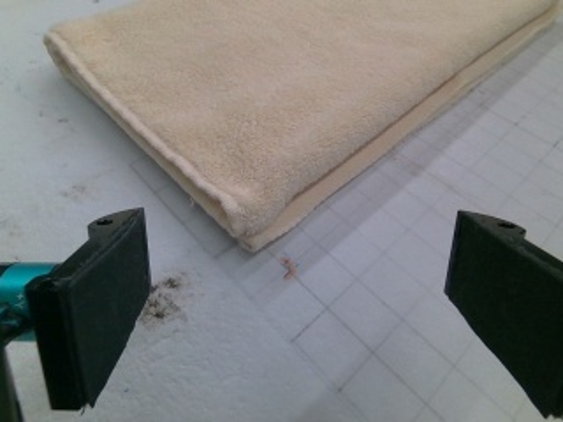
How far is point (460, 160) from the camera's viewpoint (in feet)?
0.714

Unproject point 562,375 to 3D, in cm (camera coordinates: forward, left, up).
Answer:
(6.9, -4.9, -2.9)

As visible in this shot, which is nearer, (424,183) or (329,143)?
(329,143)

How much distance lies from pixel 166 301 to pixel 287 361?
5.3 cm

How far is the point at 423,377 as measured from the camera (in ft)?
0.475

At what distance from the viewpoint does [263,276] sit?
0.162 meters

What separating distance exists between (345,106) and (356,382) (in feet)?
0.413

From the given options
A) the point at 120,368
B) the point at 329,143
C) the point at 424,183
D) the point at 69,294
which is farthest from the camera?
the point at 424,183

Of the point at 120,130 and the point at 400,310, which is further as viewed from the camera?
the point at 120,130

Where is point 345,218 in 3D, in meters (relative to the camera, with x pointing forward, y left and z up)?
(0.186, -0.030, -0.004)

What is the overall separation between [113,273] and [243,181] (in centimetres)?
8.7

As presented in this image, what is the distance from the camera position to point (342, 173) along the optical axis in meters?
0.189

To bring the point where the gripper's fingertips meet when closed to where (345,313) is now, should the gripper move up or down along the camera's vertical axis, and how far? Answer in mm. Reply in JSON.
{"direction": "down", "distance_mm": 34}

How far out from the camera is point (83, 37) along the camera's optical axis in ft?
0.695

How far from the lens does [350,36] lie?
236mm

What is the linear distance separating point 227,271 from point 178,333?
0.032m

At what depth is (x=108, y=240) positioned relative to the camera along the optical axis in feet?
0.270

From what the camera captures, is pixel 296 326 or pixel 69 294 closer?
pixel 69 294

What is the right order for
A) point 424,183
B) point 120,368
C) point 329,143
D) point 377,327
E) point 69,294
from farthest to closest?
point 424,183 → point 329,143 → point 377,327 → point 120,368 → point 69,294

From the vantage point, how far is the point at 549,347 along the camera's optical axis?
0.072 m

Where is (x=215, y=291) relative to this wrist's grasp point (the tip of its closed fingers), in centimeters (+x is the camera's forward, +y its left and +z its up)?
(4.2, 3.1, -2.5)

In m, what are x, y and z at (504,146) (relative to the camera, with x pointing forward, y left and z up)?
(0.229, -0.129, 0.037)

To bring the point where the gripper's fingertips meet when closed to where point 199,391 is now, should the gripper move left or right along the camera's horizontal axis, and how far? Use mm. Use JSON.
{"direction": "left", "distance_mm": 32}

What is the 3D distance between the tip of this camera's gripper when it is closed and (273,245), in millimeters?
60

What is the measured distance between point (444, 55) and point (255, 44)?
0.360 ft

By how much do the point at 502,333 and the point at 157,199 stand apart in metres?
0.147

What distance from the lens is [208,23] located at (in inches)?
9.20
